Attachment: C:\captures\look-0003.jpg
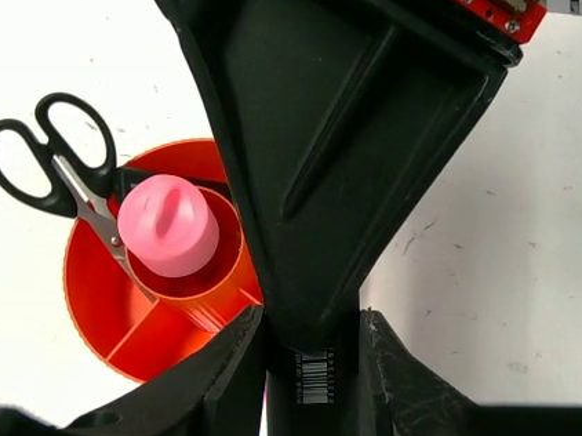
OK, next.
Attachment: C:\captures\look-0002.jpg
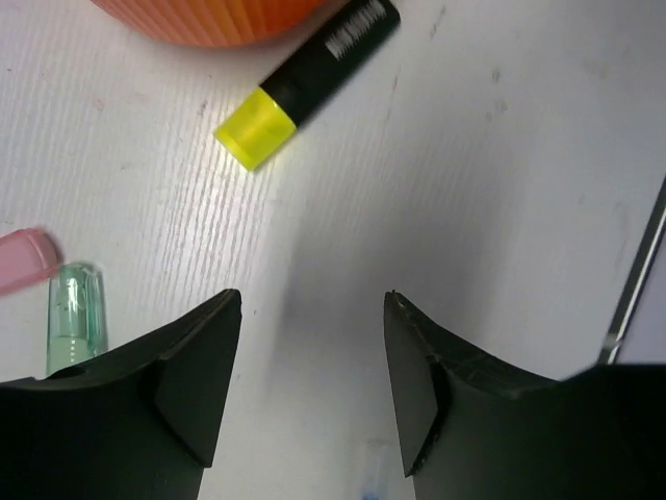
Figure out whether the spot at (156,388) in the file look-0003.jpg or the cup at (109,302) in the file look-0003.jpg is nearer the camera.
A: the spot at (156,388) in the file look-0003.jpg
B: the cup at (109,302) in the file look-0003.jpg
A
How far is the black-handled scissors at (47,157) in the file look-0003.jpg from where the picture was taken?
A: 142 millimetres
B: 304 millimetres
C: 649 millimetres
B
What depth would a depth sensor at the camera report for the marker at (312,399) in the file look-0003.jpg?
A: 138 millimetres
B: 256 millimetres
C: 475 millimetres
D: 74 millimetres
A
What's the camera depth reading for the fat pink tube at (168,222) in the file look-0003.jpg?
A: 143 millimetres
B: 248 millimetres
B
